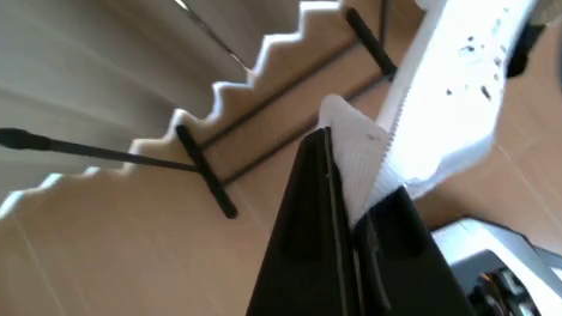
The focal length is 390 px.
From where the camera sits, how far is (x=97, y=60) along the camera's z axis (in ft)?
3.138

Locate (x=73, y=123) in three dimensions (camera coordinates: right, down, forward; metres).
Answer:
(-0.578, -0.097, 1.147)

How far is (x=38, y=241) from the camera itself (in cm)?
159.4

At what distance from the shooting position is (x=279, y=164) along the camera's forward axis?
1.409 meters

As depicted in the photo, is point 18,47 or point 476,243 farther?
point 476,243

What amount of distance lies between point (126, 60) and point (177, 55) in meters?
0.194

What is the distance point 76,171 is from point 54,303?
0.512m

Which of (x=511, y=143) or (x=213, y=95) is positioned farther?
(x=213, y=95)

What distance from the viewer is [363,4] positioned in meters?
1.401

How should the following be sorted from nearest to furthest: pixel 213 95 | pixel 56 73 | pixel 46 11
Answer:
pixel 46 11
pixel 56 73
pixel 213 95

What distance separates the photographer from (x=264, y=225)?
4.585ft

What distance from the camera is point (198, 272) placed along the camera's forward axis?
56.49 inches

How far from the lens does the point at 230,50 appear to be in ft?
4.078

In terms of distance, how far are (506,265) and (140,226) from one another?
122.4 cm

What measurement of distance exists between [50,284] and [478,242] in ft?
4.999

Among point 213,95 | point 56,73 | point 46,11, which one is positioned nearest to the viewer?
point 46,11

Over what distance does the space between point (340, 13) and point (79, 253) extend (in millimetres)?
1326

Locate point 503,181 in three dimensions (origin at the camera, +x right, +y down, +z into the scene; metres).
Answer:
(0.727, 0.075, 1.235)

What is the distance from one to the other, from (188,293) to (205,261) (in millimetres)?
130

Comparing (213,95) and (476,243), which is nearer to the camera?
(476,243)

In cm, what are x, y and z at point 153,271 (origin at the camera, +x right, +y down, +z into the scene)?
(-45.8, 41.1, 147.2)

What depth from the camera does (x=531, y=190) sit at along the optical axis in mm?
1213

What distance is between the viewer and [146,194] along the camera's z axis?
1513 mm
